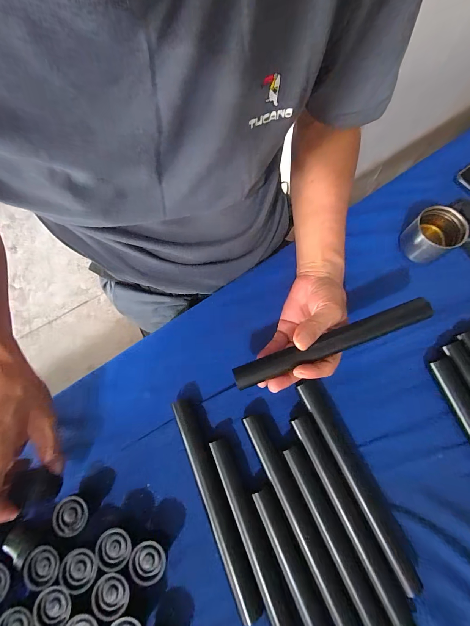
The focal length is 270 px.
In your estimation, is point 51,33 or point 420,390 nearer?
point 51,33

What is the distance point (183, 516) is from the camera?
0.302m

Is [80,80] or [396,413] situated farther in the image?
[396,413]

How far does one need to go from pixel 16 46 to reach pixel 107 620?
0.442 m

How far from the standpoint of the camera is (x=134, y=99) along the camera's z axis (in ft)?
0.565

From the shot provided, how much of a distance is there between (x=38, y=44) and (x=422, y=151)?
4.762 ft

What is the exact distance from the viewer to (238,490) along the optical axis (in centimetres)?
29.6

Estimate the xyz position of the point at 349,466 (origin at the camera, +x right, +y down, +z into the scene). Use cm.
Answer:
(12.8, 17.3, 30.3)

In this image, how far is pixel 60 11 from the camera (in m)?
0.129

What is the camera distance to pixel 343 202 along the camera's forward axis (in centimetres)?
35.1

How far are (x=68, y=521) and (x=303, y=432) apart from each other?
265 millimetres

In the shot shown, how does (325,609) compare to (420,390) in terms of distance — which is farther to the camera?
(420,390)

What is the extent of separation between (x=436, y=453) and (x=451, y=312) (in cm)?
18.3

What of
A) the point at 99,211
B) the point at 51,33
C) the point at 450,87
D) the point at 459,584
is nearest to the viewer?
the point at 51,33

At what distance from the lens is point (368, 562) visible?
27.4 cm

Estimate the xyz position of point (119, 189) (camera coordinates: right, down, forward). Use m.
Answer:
(-0.100, -0.107, 0.232)

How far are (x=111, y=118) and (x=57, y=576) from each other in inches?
15.89

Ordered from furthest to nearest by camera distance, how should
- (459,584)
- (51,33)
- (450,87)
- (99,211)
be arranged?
(450,87), (459,584), (99,211), (51,33)

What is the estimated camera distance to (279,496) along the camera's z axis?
0.295 metres

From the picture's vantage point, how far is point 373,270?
16.29 inches

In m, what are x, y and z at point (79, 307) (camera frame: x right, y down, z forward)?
(-0.666, -0.022, 1.147)

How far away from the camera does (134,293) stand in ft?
1.389

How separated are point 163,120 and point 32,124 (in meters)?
0.080
